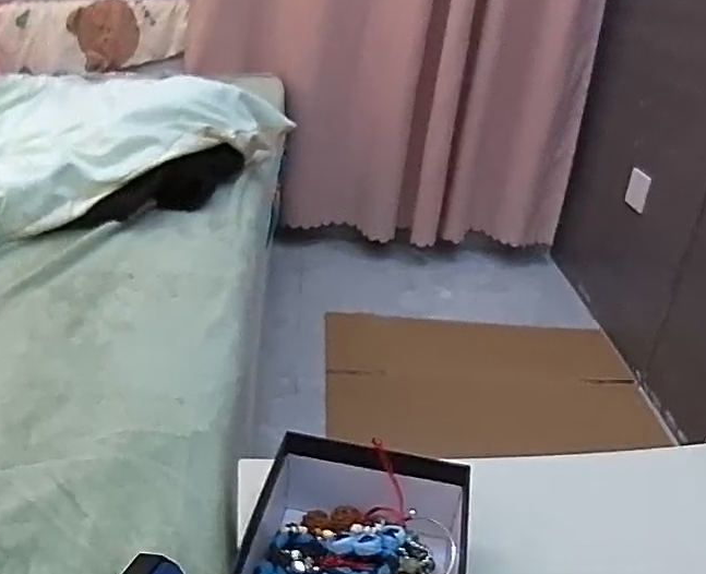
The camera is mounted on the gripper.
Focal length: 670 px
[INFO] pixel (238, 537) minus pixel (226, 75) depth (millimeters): -1262
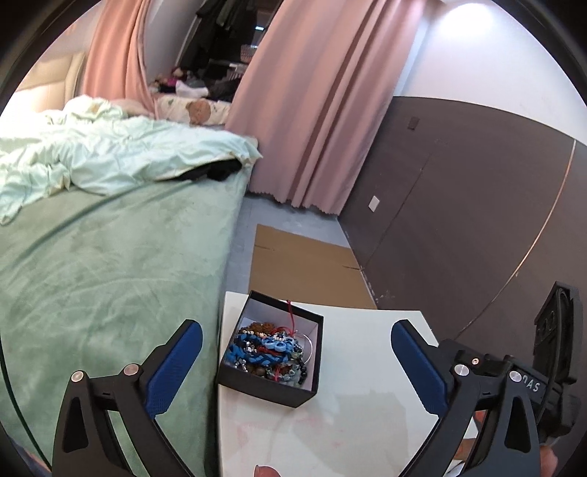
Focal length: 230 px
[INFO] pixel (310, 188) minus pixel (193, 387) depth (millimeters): 1425
